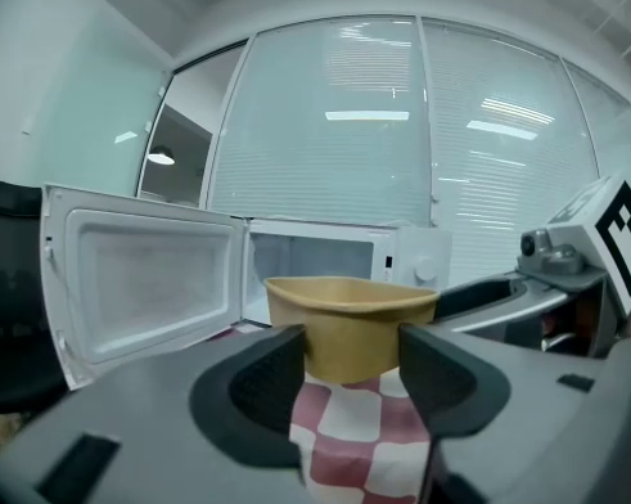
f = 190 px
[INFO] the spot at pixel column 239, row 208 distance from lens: 890 millimeters
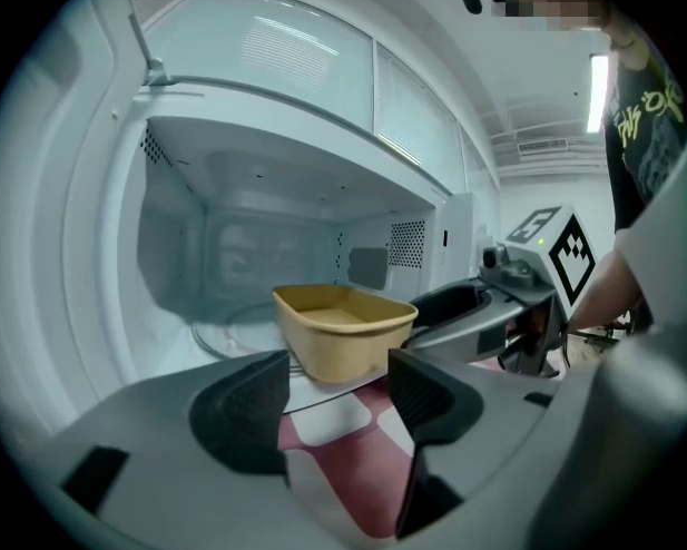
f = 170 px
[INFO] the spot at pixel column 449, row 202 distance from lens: 200 millimeters
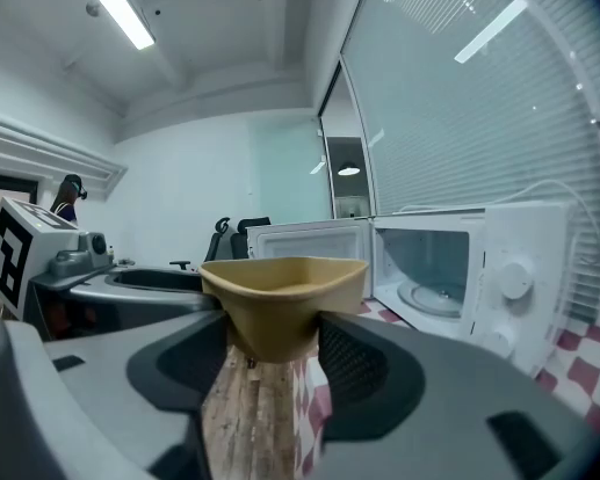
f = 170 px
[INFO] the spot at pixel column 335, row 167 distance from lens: 1926 millimeters
